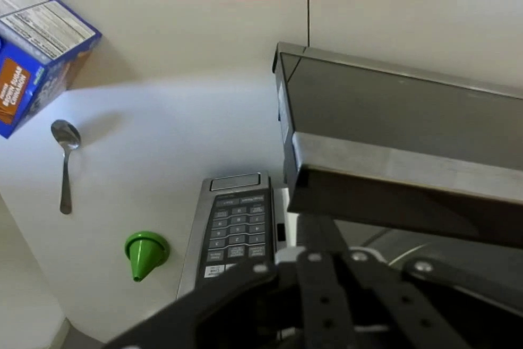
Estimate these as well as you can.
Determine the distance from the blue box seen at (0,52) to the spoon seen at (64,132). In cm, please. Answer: Estimated: 19.0 cm.
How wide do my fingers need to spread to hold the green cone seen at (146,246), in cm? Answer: I'd estimate 6.1 cm.
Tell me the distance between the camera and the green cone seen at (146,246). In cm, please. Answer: The green cone seen at (146,246) sits about 60.0 cm away.
